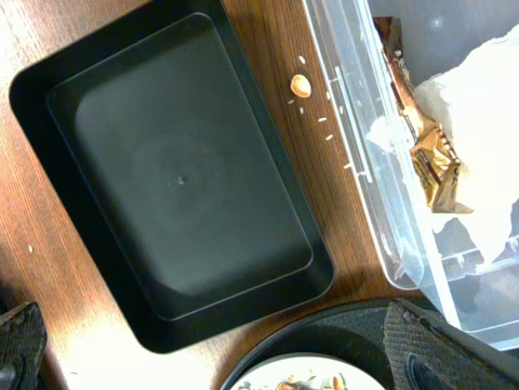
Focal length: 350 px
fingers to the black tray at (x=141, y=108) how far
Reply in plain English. Straight-line range from the fingertips to the black tray at (x=141, y=108): 10.0 inches.
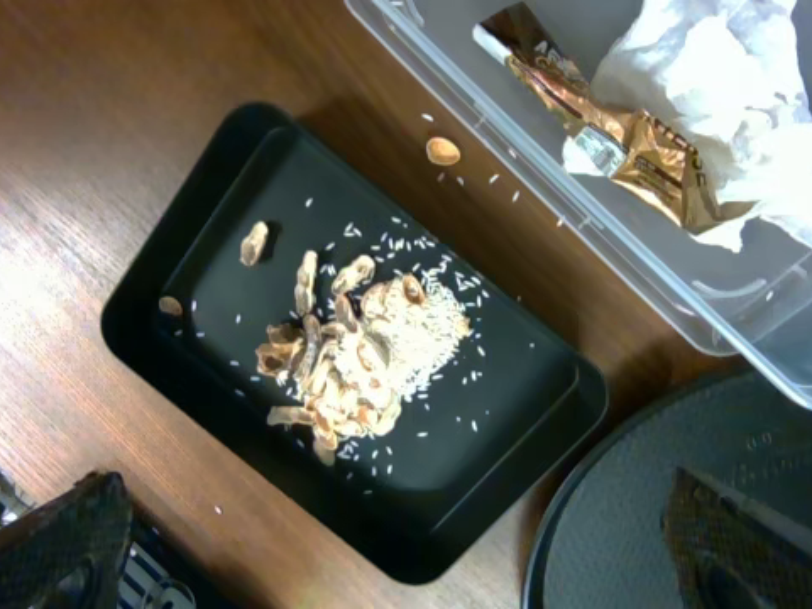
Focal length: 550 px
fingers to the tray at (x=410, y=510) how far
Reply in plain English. Straight-line range from the fingertips to the tray at (x=410, y=510): 12.0 inches.
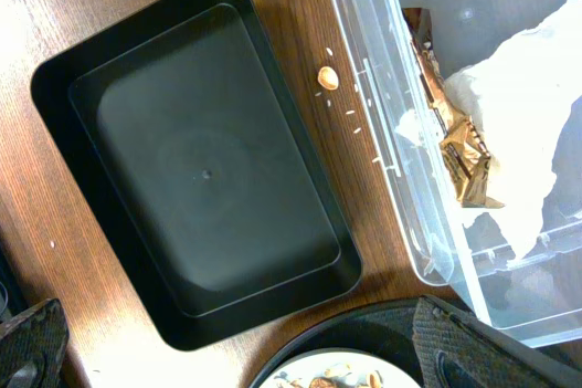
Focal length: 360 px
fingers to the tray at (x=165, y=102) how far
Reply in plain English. Straight-line range from the fingertips to the tray at (x=165, y=102): 10.0 inches.
